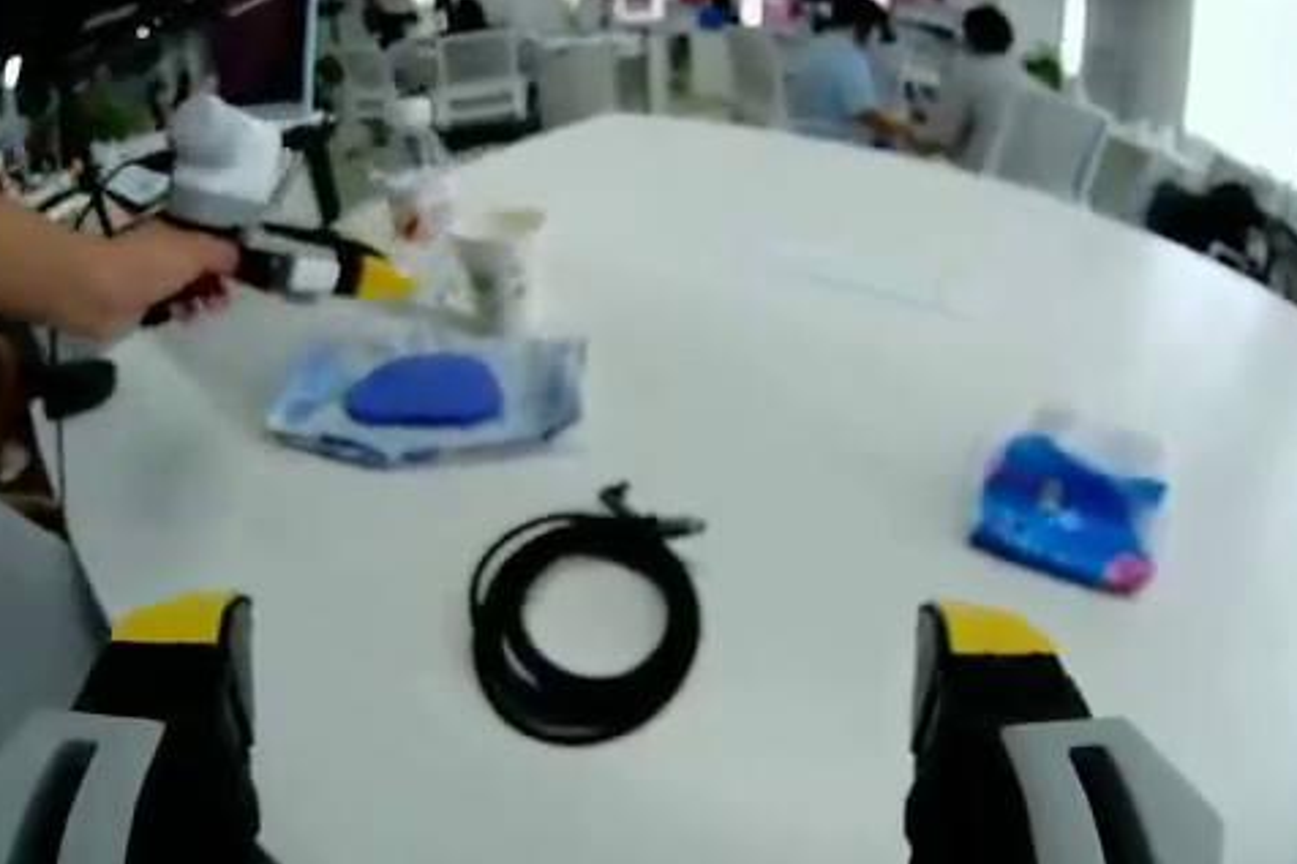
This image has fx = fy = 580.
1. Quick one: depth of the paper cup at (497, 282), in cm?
42.6 cm
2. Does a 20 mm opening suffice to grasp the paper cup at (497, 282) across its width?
No
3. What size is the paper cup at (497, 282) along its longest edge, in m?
0.103 m
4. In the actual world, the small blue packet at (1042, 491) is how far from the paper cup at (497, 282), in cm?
39.7 cm
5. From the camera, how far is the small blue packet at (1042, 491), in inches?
9.6 in
